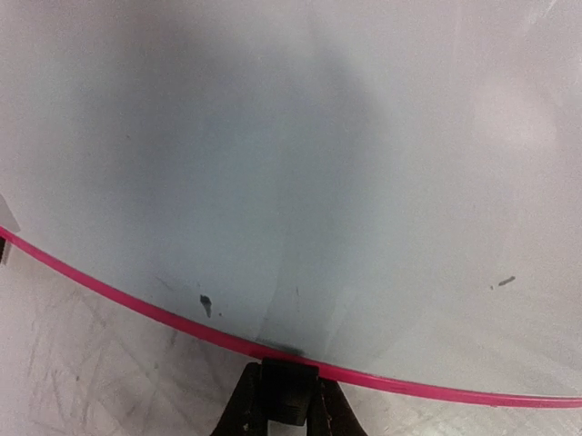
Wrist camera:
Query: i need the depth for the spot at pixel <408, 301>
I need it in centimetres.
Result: about 10.4 centimetres
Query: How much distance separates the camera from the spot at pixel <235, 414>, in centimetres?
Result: about 6.5 centimetres
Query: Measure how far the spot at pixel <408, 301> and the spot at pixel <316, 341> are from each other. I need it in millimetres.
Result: about 36 millimetres
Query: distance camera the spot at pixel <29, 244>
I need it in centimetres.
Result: about 12.5 centimetres
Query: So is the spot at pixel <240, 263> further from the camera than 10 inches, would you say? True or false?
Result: false
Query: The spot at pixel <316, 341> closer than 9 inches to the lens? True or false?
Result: true
